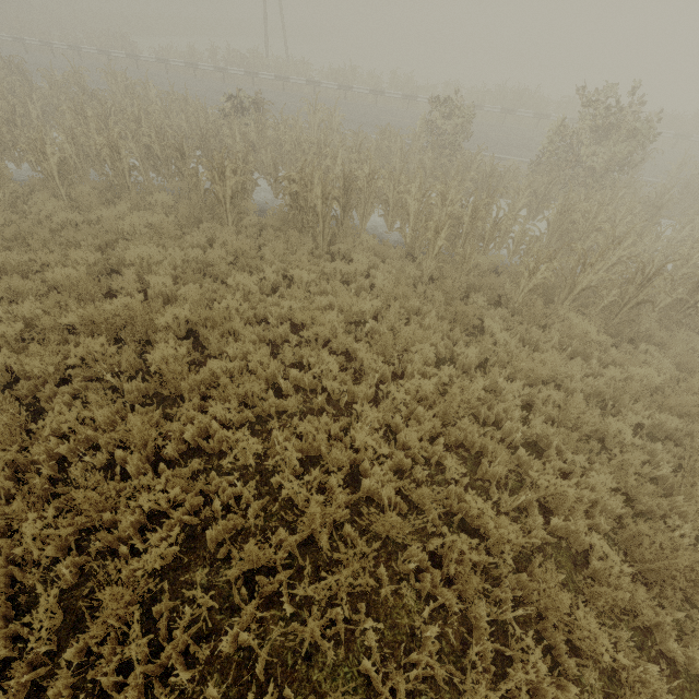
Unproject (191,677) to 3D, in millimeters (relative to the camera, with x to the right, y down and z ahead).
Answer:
(-1488, 3094, 3295)

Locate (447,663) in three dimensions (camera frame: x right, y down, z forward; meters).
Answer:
(0.98, 3.16, 3.51)

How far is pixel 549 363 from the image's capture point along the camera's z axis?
6.12m

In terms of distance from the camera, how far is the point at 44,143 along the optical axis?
9.55 m

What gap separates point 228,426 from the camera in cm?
523

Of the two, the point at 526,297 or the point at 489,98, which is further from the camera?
the point at 489,98

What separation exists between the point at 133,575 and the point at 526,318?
25.1 feet

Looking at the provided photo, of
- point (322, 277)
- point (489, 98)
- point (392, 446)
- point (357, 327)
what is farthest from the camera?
point (489, 98)

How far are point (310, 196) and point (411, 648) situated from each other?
8.27 m

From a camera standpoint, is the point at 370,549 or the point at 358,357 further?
the point at 358,357

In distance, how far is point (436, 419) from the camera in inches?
206

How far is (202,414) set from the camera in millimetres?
5336

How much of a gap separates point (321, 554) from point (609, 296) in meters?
7.38

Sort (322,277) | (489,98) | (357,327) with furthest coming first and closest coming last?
1. (489,98)
2. (322,277)
3. (357,327)

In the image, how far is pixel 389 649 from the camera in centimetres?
358

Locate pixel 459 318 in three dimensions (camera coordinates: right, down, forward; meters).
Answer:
(2.21, -0.63, 7.04)

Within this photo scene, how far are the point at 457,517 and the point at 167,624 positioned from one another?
3.33 meters

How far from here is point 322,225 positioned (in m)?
8.58

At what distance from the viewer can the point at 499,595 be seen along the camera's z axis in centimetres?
386

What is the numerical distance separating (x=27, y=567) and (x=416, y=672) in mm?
4201

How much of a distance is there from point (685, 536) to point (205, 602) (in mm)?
6025
